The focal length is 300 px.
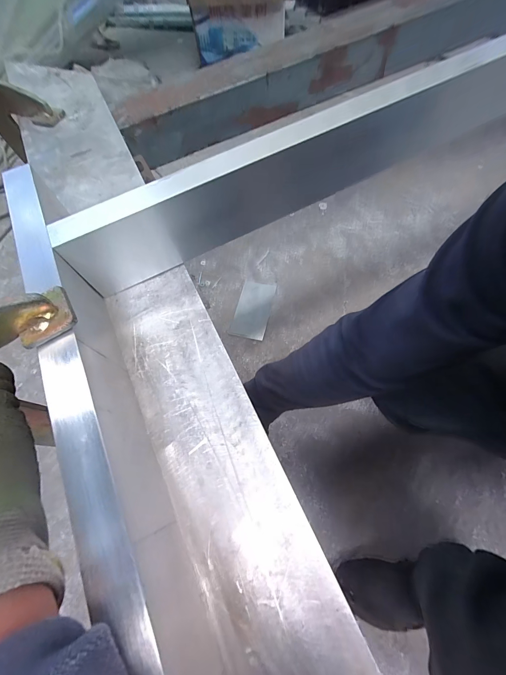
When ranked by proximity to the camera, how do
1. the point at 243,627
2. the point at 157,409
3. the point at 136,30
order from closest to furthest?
the point at 243,627, the point at 157,409, the point at 136,30

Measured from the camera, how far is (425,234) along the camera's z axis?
0.95 m

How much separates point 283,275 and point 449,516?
2.314 feet

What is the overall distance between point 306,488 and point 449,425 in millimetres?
367

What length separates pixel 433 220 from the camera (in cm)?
96.3

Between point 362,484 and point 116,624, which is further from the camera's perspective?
point 362,484

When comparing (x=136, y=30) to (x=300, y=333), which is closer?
(x=300, y=333)

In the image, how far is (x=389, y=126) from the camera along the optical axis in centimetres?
22.6

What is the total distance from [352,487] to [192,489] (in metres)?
0.60

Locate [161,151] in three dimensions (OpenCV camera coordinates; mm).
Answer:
(-152, -308, 493)

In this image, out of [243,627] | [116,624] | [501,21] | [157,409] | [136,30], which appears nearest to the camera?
[116,624]

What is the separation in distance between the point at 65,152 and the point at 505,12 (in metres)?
0.82

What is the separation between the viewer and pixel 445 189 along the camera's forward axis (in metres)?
0.96

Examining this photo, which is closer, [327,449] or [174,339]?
[174,339]

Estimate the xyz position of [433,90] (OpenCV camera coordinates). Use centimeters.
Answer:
(13.2, -18.0, 21.6)

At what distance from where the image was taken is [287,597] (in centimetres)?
15.4

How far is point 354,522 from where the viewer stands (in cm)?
63.4

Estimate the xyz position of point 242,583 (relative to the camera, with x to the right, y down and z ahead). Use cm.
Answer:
(-0.6, 13.1, 15.8)

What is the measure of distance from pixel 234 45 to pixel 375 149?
5.068 feet

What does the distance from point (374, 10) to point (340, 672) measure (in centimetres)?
220.6

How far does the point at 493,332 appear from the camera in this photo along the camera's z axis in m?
0.25

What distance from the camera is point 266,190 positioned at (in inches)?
8.76

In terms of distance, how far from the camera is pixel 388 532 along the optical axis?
61.9 cm
